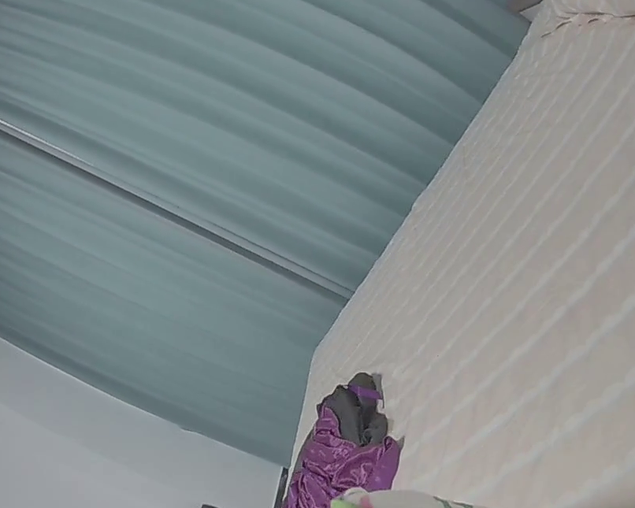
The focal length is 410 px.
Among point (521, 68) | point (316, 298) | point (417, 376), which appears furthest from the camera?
point (316, 298)

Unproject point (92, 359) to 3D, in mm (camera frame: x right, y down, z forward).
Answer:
(-1496, 658, 2437)

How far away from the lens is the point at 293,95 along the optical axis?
158.2 cm

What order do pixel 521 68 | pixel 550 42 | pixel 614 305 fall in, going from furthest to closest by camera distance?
pixel 521 68
pixel 550 42
pixel 614 305

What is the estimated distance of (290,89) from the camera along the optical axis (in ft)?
5.154

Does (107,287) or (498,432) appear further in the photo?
(107,287)

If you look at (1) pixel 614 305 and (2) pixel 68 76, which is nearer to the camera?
(1) pixel 614 305

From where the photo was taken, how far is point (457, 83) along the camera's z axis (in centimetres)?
146.8

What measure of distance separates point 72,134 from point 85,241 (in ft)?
1.870

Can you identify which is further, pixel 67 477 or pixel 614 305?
pixel 67 477

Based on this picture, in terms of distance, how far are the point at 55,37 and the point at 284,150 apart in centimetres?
117.3

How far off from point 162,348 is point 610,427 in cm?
237.1

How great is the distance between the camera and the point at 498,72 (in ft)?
4.683

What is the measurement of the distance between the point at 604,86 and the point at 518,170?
0.242 meters

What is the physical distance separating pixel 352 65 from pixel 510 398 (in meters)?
1.372

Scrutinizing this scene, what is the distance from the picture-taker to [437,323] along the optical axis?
0.804 metres

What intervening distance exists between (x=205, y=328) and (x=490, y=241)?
1.785 meters

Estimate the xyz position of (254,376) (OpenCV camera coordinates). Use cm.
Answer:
(-37.7, 72.1, 233.1)

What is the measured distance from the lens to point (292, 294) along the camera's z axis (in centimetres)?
200.7

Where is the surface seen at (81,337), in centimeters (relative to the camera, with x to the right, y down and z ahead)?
(-151.3, 49.4, 235.7)

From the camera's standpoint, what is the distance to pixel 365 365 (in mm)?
1105

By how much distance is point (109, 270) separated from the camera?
6.844 ft

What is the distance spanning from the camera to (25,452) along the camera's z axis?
221.1 centimetres
